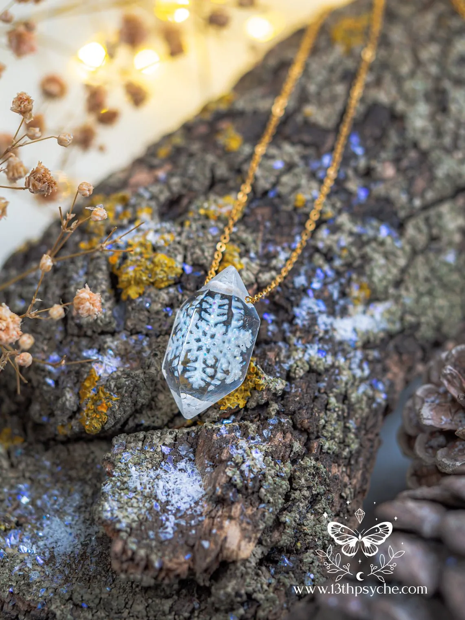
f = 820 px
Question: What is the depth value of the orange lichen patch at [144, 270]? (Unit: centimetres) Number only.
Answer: 16.6

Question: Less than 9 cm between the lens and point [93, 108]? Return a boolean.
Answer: false

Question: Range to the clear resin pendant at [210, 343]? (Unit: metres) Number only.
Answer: 0.151

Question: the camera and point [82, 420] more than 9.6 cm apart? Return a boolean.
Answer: true

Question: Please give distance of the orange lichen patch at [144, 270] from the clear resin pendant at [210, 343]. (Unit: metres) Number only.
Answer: 0.025

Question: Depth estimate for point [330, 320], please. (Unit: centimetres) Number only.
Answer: 17.1

